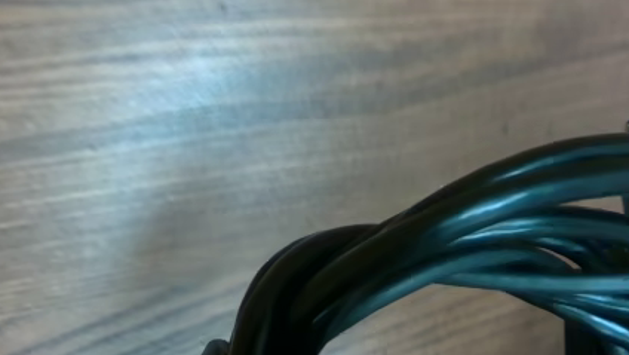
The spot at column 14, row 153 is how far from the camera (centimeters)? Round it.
23 centimeters from the camera.
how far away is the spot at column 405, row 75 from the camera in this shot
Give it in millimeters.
I'd estimate 289 millimeters.
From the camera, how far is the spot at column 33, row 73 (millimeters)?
233 millimeters from the camera.
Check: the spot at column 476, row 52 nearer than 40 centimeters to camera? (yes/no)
yes
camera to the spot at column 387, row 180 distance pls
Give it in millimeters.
288 millimeters or so.
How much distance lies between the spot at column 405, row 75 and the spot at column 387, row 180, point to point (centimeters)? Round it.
It comes to 6 centimeters.
